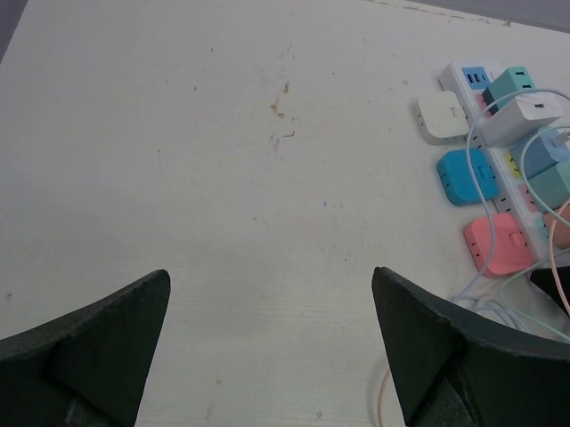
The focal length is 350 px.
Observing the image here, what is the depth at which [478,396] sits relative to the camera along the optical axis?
0.07m

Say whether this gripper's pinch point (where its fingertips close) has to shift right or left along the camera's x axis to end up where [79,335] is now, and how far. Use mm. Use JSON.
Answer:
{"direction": "left", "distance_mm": 42}

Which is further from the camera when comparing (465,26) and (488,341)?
(465,26)

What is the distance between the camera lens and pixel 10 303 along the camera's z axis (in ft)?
0.95

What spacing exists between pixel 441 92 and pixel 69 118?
433mm

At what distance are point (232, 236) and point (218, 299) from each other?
6.2 centimetres

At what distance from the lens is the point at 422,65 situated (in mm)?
471

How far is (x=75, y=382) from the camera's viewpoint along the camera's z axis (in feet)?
0.26

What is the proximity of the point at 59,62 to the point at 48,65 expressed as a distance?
0.43 inches

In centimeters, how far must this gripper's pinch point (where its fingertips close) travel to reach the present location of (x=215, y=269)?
19.1

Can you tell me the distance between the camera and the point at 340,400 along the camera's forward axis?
305 mm

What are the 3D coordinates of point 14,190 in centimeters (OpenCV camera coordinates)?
(-25.9, -2.4, 32.1)

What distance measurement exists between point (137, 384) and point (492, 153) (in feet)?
1.41

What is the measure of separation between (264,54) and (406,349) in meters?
0.41

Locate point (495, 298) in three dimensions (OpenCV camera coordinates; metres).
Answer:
(0.218, 0.087, 0.366)

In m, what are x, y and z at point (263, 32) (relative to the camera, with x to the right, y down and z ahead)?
(-0.036, -0.237, 0.443)

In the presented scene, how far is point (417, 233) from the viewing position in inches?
14.84

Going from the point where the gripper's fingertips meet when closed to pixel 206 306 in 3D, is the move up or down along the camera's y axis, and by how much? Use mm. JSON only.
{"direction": "down", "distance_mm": 57}

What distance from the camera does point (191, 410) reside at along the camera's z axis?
28.4cm

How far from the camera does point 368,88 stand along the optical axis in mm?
439

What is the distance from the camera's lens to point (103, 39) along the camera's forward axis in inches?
15.70

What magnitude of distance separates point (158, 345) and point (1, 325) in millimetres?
128

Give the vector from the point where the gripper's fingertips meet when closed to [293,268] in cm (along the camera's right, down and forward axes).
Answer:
(1.1, 2.6, 19.1)

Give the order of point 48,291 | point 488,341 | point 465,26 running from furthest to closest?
point 465,26 → point 48,291 → point 488,341

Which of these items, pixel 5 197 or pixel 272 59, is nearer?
pixel 5 197

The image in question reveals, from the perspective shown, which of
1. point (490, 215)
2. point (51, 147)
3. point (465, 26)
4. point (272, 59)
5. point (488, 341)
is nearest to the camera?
point (488, 341)

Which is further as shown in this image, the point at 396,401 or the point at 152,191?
the point at 152,191
